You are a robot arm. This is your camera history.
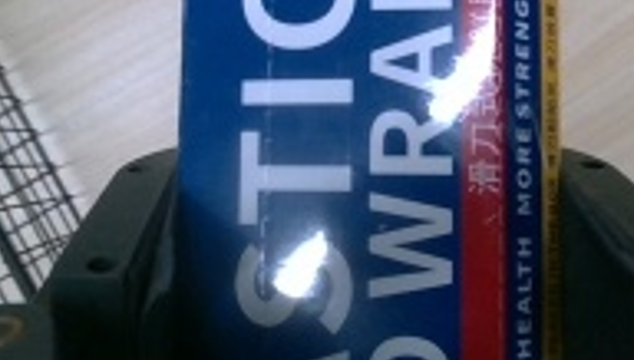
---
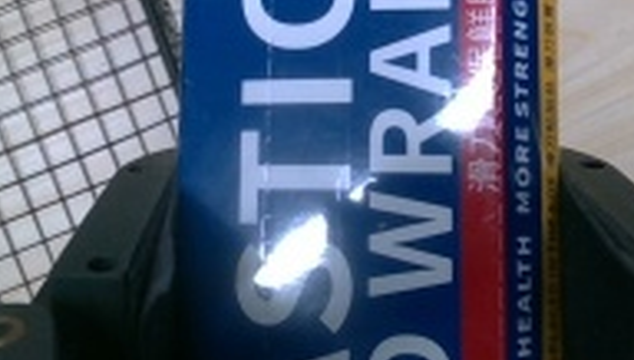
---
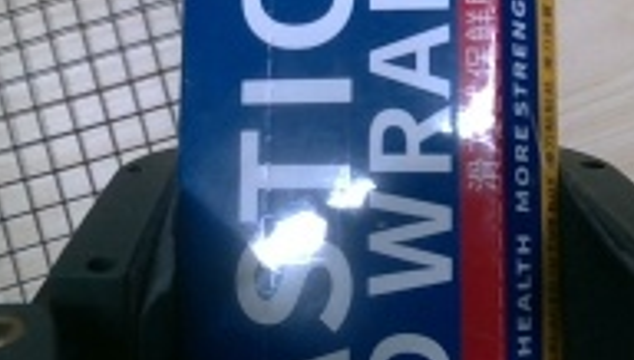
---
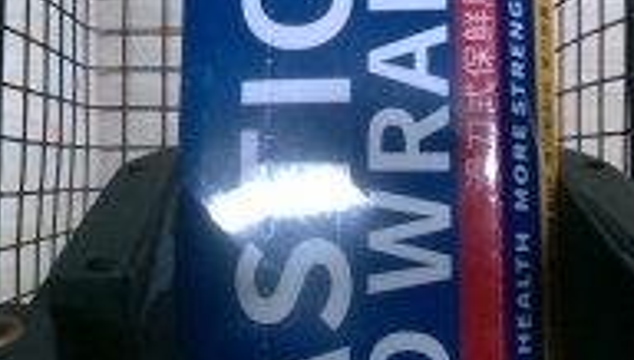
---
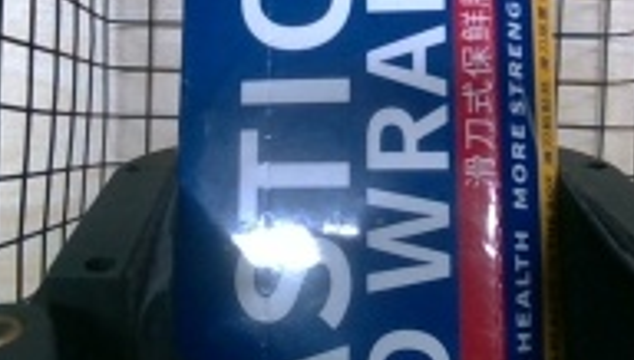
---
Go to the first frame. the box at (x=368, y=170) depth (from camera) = 0.083 m
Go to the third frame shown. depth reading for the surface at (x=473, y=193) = 0.082 m
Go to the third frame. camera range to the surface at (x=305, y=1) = 0.086 m
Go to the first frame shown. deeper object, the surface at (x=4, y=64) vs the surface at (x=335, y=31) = the surface at (x=4, y=64)
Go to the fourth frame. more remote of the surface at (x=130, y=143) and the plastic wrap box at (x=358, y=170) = the surface at (x=130, y=143)
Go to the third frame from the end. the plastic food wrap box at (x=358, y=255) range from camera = 0.082 m
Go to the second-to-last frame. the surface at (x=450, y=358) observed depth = 0.083 m
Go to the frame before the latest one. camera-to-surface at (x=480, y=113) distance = 0.085 m
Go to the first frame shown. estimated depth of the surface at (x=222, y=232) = 0.086 m
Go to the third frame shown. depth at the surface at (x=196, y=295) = 0.085 m
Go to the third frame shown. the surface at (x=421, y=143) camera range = 0.083 m
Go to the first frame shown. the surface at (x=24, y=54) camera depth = 0.251 m
